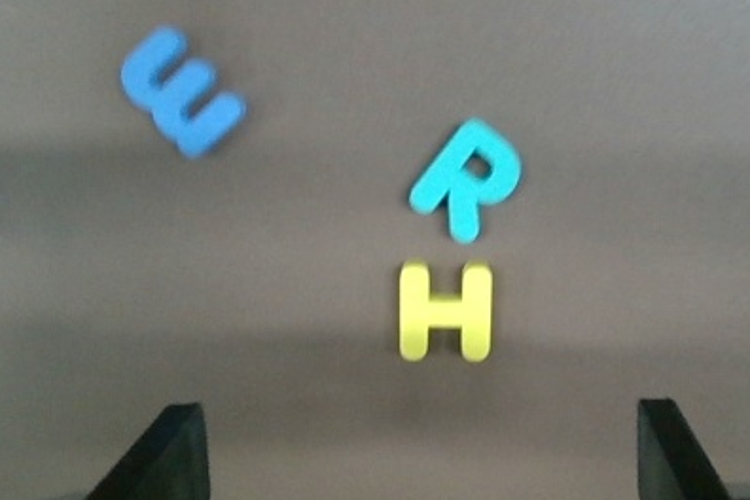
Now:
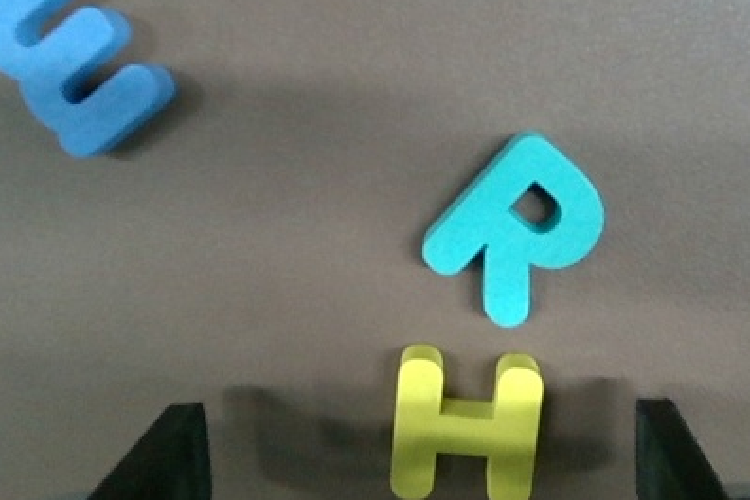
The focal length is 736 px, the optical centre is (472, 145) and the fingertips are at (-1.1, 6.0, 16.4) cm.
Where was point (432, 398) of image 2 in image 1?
[423, 292]
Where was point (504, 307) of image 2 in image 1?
[462, 231]
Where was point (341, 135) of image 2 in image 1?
[354, 129]
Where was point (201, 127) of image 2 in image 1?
[264, 131]
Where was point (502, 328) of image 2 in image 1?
[463, 244]
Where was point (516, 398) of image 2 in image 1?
[476, 289]
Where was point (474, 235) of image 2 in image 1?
[440, 186]
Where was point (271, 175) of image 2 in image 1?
[310, 158]
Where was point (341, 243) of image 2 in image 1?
[358, 198]
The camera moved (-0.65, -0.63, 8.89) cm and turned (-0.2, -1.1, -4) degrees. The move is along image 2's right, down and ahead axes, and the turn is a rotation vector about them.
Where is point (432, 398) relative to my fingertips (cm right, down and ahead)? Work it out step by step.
Same point in image 1: (423, 292)
Lens distortion: small
Corrected for the turn = (423, 292) rotated by (0.2, 1.1, 4) degrees = (427, 286)
Parallax in y = 286 − 398 = -112 px
Pixels from centre = 286 − 145 = 141 px
Depth = (focal length × move down − pixels from centre × move ahead) ÷ parallax = (736 × (-0.63) − 141 × 8.89) ÷ (-112) = (-463.68 − 1253.49) ÷ (-112) = -1717.17 ÷ (-112) = 15.3 cm
Right of the camera = (x − centre x) × depth ÷ focal length = (432 − 472) × 15.3 ÷ 736 = -0.8 cm
Down from the camera = (y − centre y) × depth ÷ focal length = (398 − 145) × 15.3 ÷ 736 = 5.3 cm
Offset = (right, down, depth) − fingertips = (-0.8, 5.3, 15.3) − (-1.1, 6.0, 16.4) = (0.3, -0.7, -1.1) cm
Is that point where the fingertips would close? yes
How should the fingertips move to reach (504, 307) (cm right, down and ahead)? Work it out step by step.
Same point in image 1: (462, 231)
Lens distortion: small
Corrected for the turn = (462, 231) rotated by (0.2, 1.1, 4) degrees = (470, 228)
Parallax in y = 228 − 307 = -79 px
Pixels from centre = 228 − 145 = 83 px
Depth = (focal length × move down − pixels from centre × move ahead) ÷ parallax = (736 × (-0.63) − 83 × 8.89) ÷ (-79) = (-463.68 − 737.87) ÷ (-79) = -1201.55 ÷ (-79) = 15.2 cm
Right of the camera = (x − centre x) × depth ÷ focal length = (504 − 472) × 15.2 ÷ 736 = 0.7 cm
Down from the camera = (y − centre y) × depth ÷ focal length = (307 − 145) × 15.2 ÷ 736 = 3.3 cm
Offset = (right, down, depth) − fingertips = (0.7, 3.3, 15.2) − (-1.1, 6.0, 16.4) = (1.8, -2.7, -1.2) cm
Is that point where the fingertips would close? no
